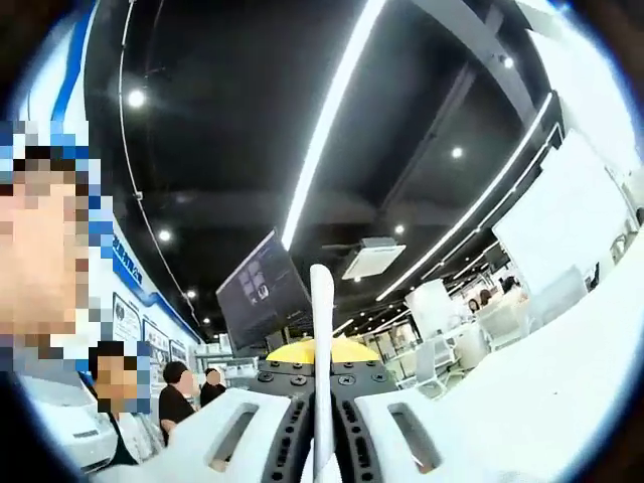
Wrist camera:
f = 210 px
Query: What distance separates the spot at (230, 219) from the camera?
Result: about 249 centimeters
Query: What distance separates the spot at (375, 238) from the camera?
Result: about 354 centimeters
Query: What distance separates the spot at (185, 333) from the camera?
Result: about 328 centimeters
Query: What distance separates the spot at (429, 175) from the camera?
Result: about 271 centimeters
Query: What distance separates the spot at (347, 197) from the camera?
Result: about 277 centimeters
